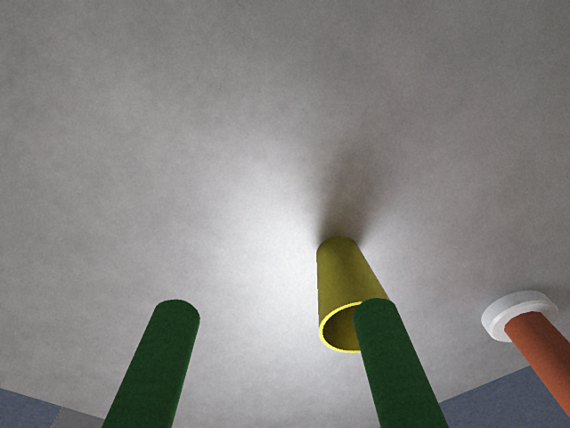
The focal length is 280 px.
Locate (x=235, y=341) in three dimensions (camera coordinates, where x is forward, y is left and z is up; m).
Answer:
(0.420, 0.074, -0.190)

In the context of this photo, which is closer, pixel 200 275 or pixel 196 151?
pixel 196 151

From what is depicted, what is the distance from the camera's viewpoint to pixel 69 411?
6.168ft

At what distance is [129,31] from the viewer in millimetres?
211

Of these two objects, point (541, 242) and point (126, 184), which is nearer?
point (126, 184)

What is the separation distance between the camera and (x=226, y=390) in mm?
497

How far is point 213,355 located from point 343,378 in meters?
0.228

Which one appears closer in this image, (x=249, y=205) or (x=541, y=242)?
(x=249, y=205)

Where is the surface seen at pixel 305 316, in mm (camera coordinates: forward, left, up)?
(396, -29, -145)

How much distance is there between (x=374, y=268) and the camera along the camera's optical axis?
35.1cm

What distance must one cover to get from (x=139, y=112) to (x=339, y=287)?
0.759 feet

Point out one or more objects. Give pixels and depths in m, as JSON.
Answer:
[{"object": "cup", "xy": [342, 291], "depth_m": 0.245}]

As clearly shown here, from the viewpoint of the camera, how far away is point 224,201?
0.291m

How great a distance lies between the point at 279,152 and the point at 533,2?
0.731 ft

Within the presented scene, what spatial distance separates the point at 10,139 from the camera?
250mm

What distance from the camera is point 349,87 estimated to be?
9.34 inches

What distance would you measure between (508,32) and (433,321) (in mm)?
357

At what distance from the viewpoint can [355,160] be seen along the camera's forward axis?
273 mm
